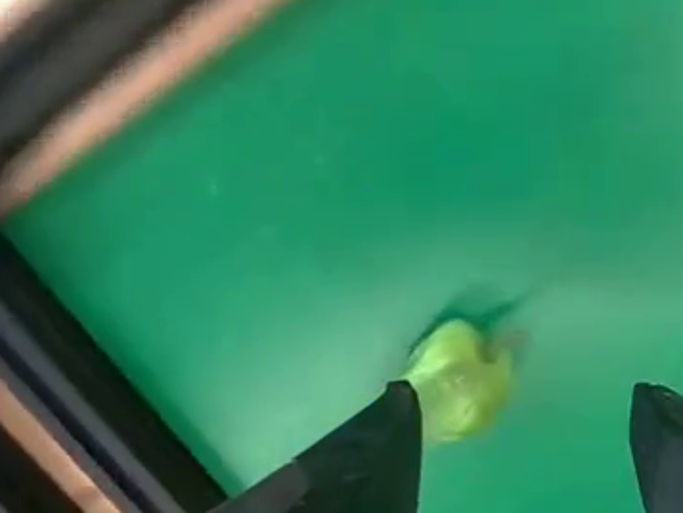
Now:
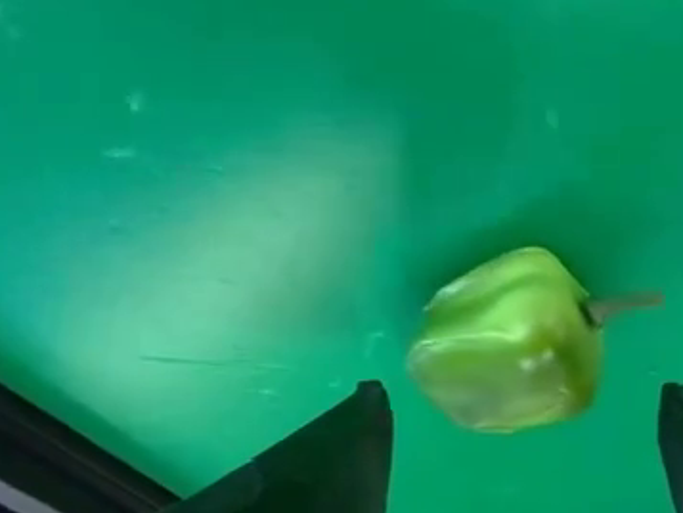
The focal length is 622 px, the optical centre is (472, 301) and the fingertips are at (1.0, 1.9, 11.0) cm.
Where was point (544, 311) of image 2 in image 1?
[453, 354]
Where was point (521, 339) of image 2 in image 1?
[440, 372]
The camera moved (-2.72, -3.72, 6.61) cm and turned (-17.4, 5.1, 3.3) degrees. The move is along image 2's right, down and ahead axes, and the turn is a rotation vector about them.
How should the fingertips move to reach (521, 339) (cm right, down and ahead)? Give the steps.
In image 1: (440, 372)
Lens distortion: small
With the camera's turn undone = (440, 372) rotated by (17.4, -5.1, -3.3) degrees = (382, 185)
Disparity in y = 185 - 339 = -154 px
Pixels from centre = 185 - 301 = -116 px
Depth = (focal length * move down - pixels from centre * move ahead) / disparity = (622 * (-3.72) - (-116) * 6.61) / (-154) = (-2313.84 - (-766.76)) / (-154) = -1547.08 / (-154) = 10.0 cm
Right of the camera = (x - centre x) * depth / focal length = (521 - 472) * 10.0 / 622 = 0.8 cm
Down from the camera = (y - centre y) * depth / focal length = (339 - 301) * 10.0 / 622 = 0.6 cm
Offset = (right, down, depth) - fingertips = (0.8, 0.6, 10.0) - (1.0, 1.9, 11.0) = (-0.2, -1.3, -1.0) cm
Between the fingers? maybe
